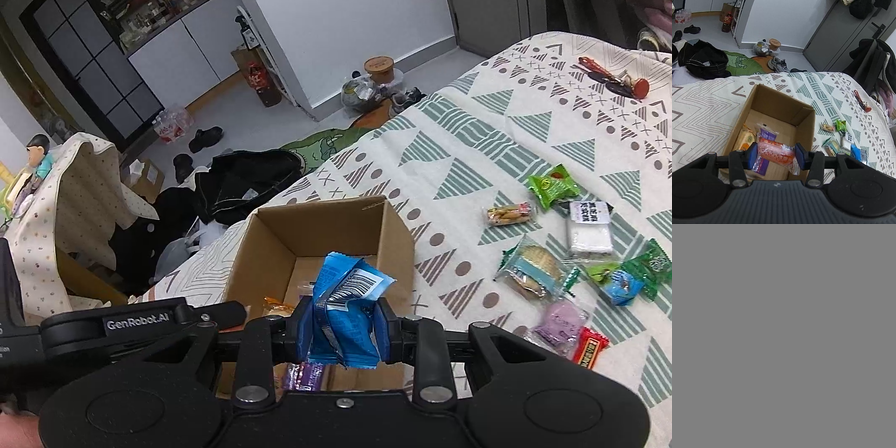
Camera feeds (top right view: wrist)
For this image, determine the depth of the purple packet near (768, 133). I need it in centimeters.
around 29.6 centimeters

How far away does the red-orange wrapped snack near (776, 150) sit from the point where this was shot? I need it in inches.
around 5.2 inches

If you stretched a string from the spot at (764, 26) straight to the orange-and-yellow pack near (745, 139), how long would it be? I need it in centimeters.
around 130.6 centimeters

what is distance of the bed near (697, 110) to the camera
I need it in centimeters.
around 27.6 centimeters

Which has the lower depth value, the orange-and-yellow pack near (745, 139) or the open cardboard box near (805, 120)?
the orange-and-yellow pack

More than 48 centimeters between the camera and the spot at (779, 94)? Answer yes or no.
no

